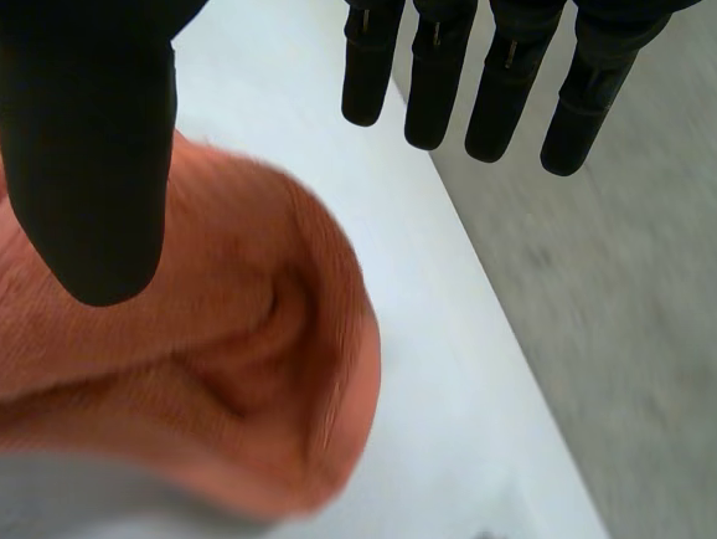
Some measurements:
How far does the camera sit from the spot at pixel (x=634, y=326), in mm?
547 millimetres
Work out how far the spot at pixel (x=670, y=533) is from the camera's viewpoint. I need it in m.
0.535 metres
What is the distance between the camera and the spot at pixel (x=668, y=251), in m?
0.527 metres
